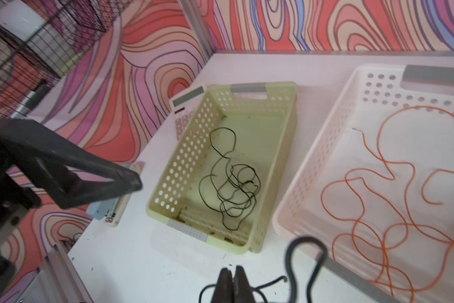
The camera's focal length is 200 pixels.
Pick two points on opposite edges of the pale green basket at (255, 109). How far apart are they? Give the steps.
Physical size ≈ 29.6 cm
Edge pixels: (200, 239), (249, 83)
Size in the image = √((249 - 200)² + (239 - 83)²) = 164 px
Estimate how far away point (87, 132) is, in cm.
53.0
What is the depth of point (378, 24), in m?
0.425
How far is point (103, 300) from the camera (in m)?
0.401
